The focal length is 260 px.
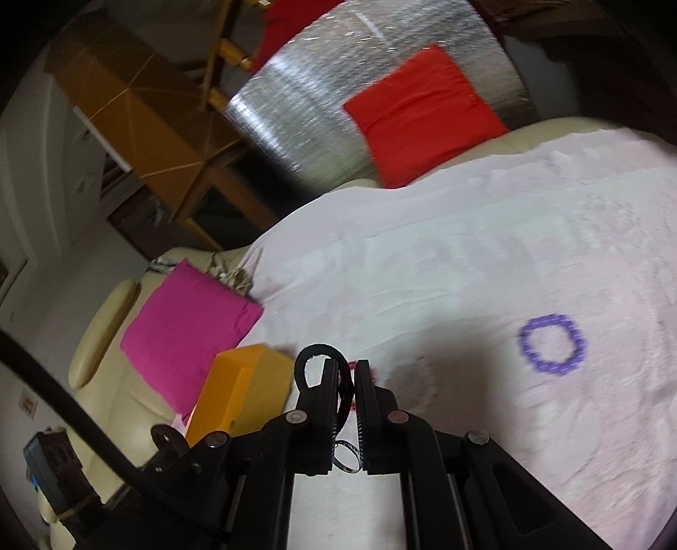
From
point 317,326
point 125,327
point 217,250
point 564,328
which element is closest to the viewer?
point 564,328

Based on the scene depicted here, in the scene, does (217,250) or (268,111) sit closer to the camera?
(268,111)

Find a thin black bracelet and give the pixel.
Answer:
(315, 360)

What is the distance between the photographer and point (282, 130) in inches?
33.59

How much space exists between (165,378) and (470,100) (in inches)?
43.73

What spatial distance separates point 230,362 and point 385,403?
0.465 m

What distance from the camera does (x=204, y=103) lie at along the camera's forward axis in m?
0.798

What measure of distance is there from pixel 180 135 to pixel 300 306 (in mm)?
870

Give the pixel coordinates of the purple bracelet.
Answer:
(552, 345)

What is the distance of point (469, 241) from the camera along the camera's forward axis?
0.296 meters

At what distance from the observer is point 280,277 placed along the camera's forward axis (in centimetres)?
67.6

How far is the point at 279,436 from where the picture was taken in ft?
0.215

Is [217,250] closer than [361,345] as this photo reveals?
No

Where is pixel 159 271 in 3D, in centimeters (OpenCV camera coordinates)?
(-79.9, -11.7, 93.1)

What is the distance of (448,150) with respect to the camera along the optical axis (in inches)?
22.06

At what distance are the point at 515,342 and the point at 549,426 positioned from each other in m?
0.079

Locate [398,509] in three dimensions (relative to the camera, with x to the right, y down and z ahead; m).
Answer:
(0.045, 0.172, 0.157)

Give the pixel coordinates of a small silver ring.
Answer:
(346, 457)

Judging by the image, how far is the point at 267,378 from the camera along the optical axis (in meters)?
0.328

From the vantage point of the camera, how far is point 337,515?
18.4 centimetres
